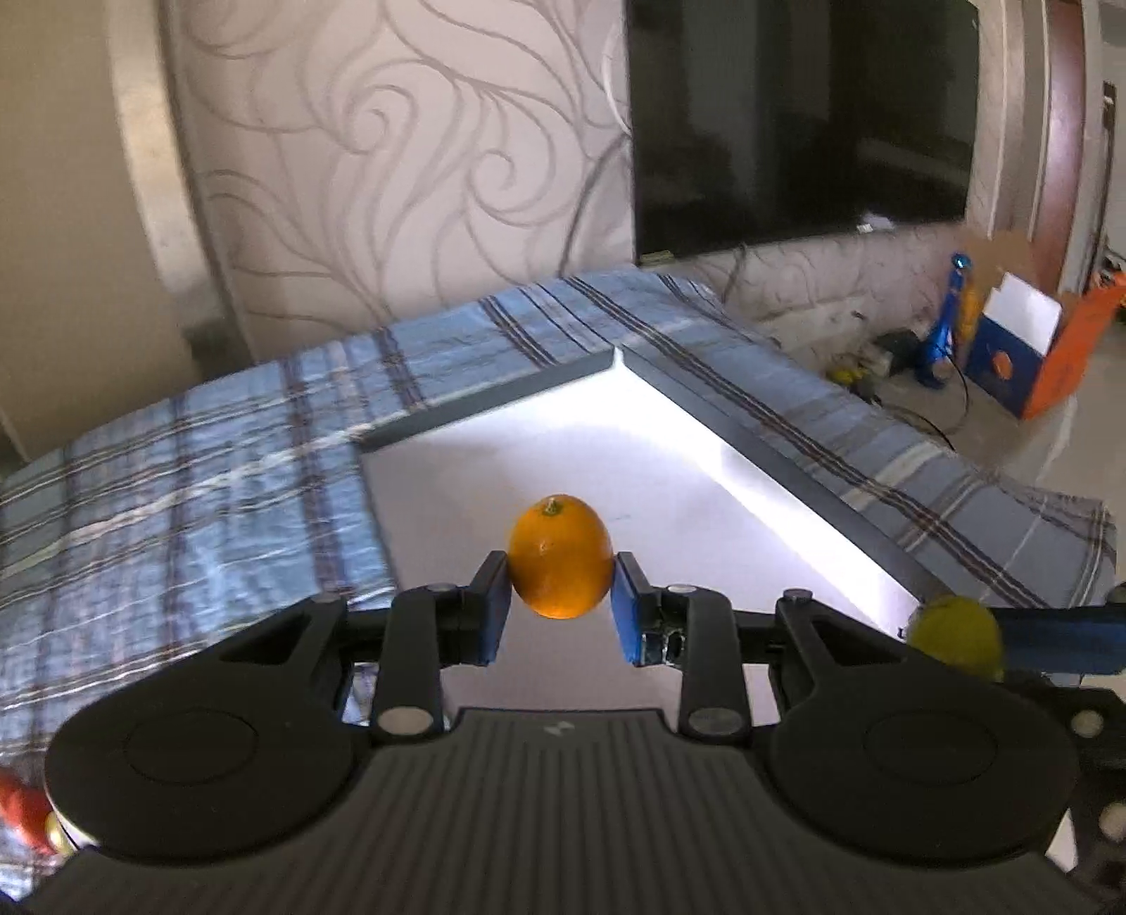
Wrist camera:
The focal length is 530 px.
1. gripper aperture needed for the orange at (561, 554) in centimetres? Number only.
2.7
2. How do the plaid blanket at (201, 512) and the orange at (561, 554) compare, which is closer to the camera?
orange
